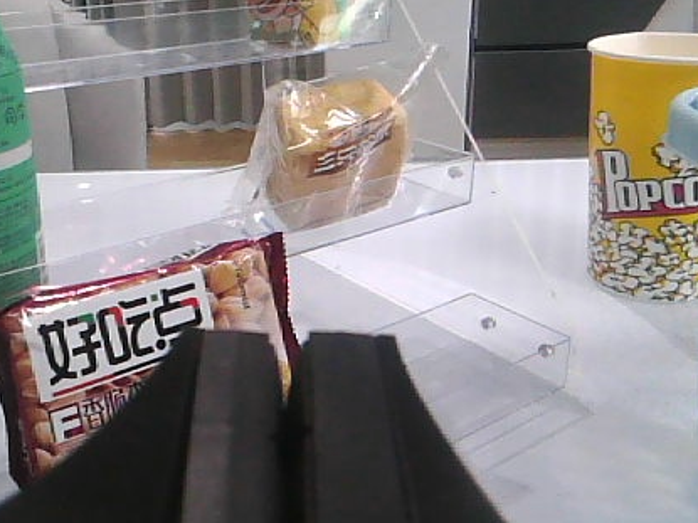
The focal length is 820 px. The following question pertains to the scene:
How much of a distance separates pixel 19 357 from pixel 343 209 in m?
0.195

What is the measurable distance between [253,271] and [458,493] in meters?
0.297

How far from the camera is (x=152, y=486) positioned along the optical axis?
0.256 ft

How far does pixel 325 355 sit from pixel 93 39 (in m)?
0.354

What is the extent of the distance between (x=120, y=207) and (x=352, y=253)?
25.6cm

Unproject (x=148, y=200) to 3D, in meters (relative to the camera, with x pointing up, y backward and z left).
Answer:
(0.061, -0.822, 0.203)

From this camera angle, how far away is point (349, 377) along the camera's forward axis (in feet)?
0.336

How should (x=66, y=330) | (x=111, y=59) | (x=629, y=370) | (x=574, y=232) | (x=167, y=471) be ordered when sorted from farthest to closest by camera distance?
(x=574, y=232)
(x=629, y=370)
(x=111, y=59)
(x=66, y=330)
(x=167, y=471)

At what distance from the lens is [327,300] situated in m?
0.615

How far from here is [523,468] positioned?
1.431 feet

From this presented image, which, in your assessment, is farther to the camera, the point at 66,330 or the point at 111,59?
the point at 111,59

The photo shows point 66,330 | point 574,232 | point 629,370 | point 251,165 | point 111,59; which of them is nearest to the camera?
point 66,330

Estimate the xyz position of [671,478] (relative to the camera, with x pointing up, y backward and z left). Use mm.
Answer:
(-106, -432, -158)

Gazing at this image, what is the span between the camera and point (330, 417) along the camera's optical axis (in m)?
0.093

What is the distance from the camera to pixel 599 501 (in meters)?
0.414

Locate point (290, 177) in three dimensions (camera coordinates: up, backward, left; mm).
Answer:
(43, -423, 30)

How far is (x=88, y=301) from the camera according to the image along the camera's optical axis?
32.9 centimetres

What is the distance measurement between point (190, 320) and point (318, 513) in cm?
28.5

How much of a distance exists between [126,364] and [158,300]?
0.096ft

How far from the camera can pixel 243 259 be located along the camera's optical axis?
0.373 meters

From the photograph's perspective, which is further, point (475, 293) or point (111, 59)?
point (475, 293)

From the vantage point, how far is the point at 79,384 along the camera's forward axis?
325 millimetres

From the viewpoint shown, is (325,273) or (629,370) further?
(325,273)
